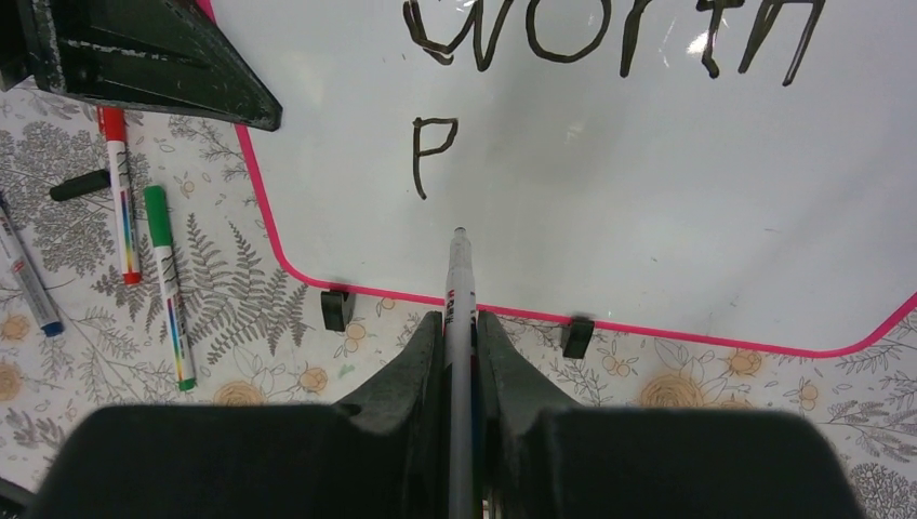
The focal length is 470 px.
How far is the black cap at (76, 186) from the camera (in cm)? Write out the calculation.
True size ≈ 4.2 cm
Edge pixels: (50, 194), (109, 177)
Apparent size = √((109 − 50)² + (194 − 177)²) = 61 px
Depth = focal length × true size / apparent size = 470 × 4.2 / 61 = 32.4 cm
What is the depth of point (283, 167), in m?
0.241
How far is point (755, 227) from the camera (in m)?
0.221
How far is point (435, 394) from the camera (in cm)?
9.2
